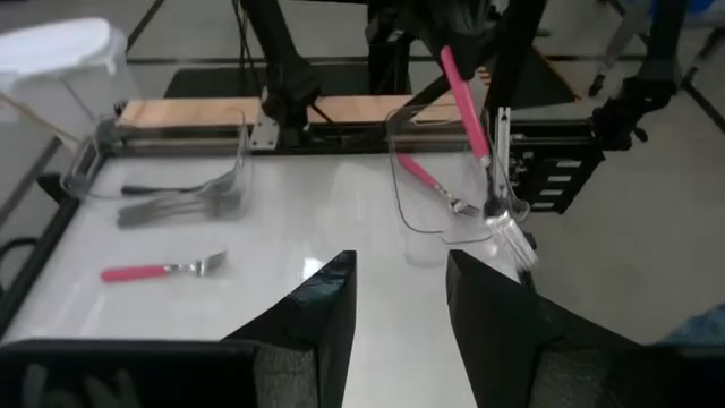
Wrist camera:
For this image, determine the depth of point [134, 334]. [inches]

Close to 19 in.

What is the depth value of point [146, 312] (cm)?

Depth: 51 cm.

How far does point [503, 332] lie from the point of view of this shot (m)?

Somewhere near 0.07 m.

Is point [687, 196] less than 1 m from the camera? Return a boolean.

false

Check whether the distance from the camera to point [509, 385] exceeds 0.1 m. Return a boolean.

false

